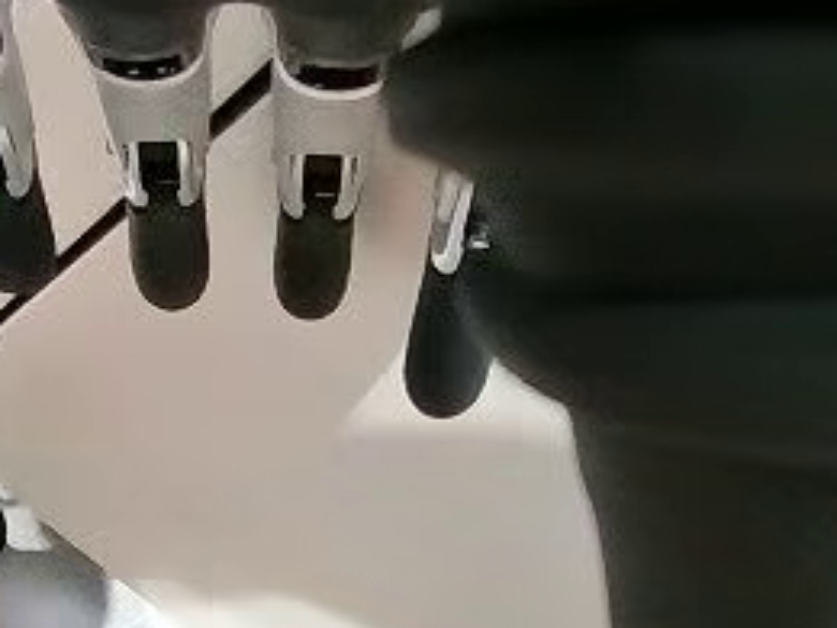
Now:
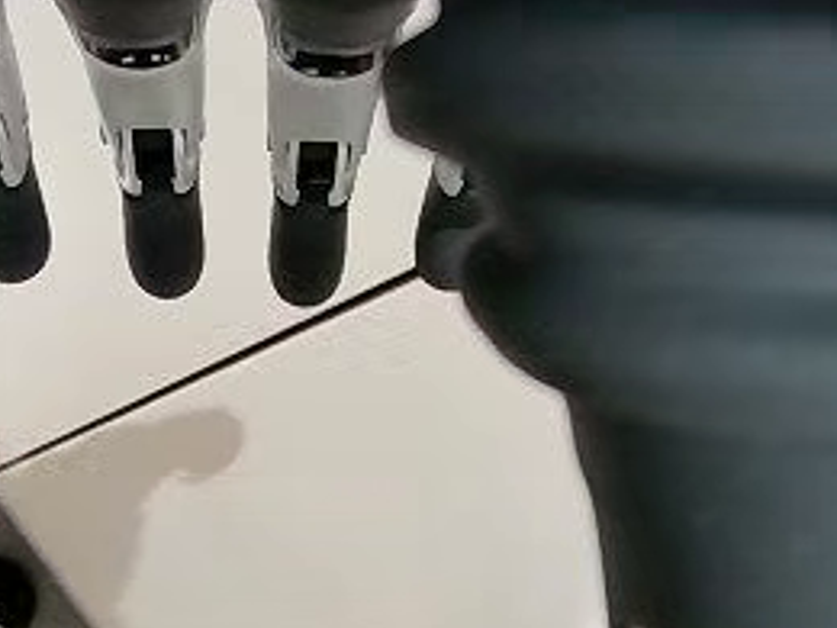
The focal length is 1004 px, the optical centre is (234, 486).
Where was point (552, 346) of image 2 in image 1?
on the gripper
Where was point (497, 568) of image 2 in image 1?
[434, 489]
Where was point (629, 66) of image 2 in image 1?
on the gripper
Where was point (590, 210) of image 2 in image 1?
on the gripper
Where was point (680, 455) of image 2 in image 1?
on the gripper
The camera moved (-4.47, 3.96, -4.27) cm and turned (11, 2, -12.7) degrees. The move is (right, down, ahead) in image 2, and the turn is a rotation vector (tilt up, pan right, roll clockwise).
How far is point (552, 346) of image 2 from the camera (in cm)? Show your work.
Match in image 1: it moves with the camera, so can't triangulate
Depth ≈ 6.8 cm
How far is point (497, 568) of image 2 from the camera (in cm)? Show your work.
Match in image 1: (434, 489)
Lens distortion: small
With the camera's turn undone = (434, 489) rotated by (-11, -2, 12.7) degrees = (375, 723)
Shift in y = 723 - 568 = 155 px
Pixels from centre = 723 - 486 = 237 px
Depth = (focal length × move down - pixels from centre × move ahead) / shift = (1004 × 3.96 - 237 × (-4.27)) / 155 = (3975.84 - (-1011.99)) / 155 = 4987.83 / 155 = 32.2 cm
